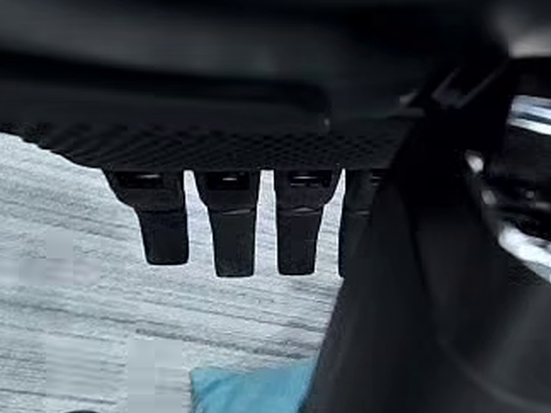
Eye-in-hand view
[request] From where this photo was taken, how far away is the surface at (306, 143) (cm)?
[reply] It's roughly 8.5 centimeters from the lens.
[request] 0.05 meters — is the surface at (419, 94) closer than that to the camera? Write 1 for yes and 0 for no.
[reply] 0
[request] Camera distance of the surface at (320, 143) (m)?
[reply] Approximately 0.085 meters.
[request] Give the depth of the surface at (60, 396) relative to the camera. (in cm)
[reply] 55.9 centimeters from the camera.
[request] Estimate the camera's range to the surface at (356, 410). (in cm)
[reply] Maybe 7.3 centimeters.
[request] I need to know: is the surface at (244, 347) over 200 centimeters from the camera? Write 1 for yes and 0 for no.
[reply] 0
